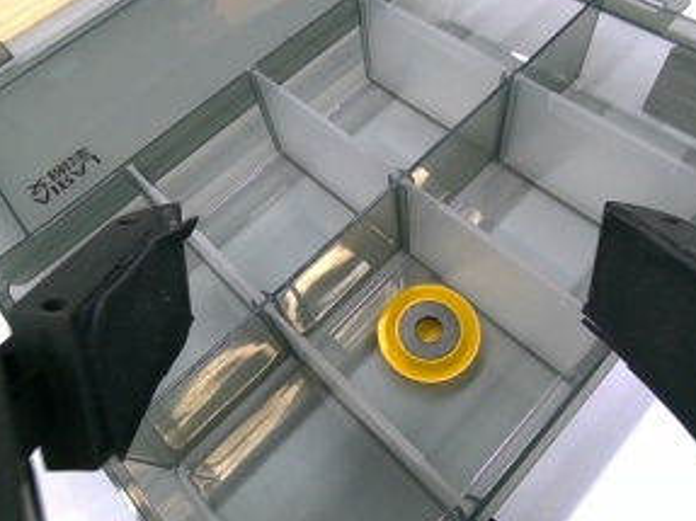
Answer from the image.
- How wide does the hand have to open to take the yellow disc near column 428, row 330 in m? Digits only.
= 0.030
